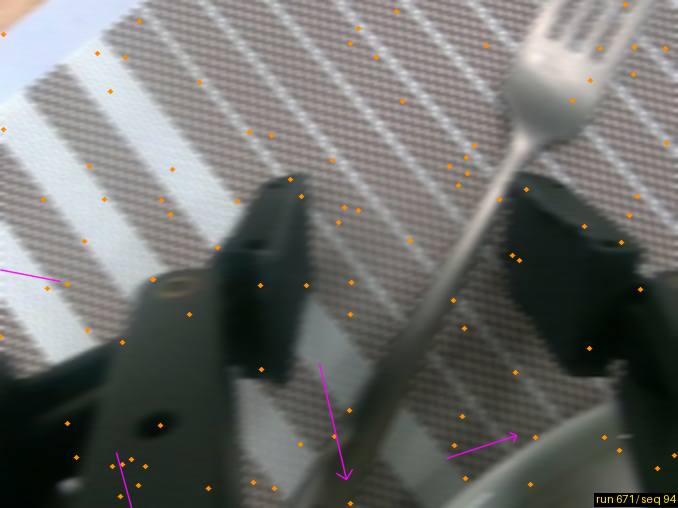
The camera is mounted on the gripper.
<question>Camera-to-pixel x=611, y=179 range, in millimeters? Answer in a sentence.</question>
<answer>Pixel x=611, y=179 lies at roughly 103 millimeters from the camera.</answer>
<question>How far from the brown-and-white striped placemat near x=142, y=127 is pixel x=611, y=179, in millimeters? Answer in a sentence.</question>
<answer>The brown-and-white striped placemat near x=142, y=127 lies at a distance from pixel x=611, y=179 of about 111 millimeters.</answer>
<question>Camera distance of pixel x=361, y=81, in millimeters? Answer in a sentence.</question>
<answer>The camera sees pixel x=361, y=81 at a depth of 110 millimeters.</answer>
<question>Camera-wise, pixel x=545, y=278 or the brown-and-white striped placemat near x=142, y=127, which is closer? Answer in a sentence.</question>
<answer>Pixel x=545, y=278 and the brown-and-white striped placemat near x=142, y=127 differ in depth, and the closer of them is pixel x=545, y=278.</answer>
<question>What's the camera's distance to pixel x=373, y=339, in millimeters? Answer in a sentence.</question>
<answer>Along the camera's viewing axis, pixel x=373, y=339 is 103 millimeters out.</answer>
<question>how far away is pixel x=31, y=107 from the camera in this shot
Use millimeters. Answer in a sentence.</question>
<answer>In camera coordinates, pixel x=31, y=107 has a depth of 114 millimeters.</answer>
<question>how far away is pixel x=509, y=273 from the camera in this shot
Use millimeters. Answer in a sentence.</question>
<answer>Relative to the camera, pixel x=509, y=273 sits at a depth of 99 millimeters.</answer>
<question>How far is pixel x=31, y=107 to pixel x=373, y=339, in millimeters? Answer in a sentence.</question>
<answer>The vector from pixel x=31, y=107 to pixel x=373, y=339 has a length of 97 millimeters.</answer>
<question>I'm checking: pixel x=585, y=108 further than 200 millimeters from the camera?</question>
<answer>No</answer>
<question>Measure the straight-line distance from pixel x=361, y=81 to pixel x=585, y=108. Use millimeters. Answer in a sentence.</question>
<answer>The 3D distance between pixel x=361, y=81 and pixel x=585, y=108 comes to 54 millimeters.</answer>
